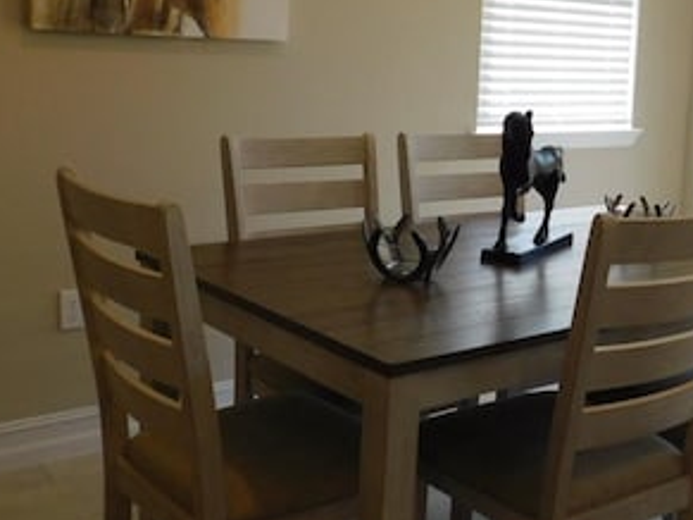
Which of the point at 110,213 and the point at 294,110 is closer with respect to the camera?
the point at 110,213

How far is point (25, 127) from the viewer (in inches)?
113

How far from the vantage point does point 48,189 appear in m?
2.95

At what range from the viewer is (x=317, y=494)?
183 centimetres

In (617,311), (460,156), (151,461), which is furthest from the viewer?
(460,156)

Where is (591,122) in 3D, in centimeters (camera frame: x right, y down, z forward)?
(102, -57, 404)

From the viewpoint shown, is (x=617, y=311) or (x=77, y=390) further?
(x=77, y=390)

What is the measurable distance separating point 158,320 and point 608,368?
2.54 feet

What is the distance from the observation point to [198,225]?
3.24m

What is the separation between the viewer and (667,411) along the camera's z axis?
1.82 metres

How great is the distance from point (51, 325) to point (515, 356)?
1741 millimetres

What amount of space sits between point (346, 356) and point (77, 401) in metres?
1.71

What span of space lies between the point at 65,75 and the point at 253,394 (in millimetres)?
1067

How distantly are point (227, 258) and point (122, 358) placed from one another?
442mm

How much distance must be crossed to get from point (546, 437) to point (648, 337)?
0.98 ft

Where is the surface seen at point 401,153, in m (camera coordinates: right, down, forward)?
(0.16, -0.30, 2.81)

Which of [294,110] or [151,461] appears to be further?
[294,110]

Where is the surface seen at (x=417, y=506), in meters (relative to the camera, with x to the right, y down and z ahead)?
(0.14, 0.46, 1.90)

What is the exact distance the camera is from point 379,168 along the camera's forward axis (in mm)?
3482

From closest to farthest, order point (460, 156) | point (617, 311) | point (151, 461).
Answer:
point (617, 311) → point (151, 461) → point (460, 156)

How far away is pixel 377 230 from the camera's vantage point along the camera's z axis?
2148 millimetres

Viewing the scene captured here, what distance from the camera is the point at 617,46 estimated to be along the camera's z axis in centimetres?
405

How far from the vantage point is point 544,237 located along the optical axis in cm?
243
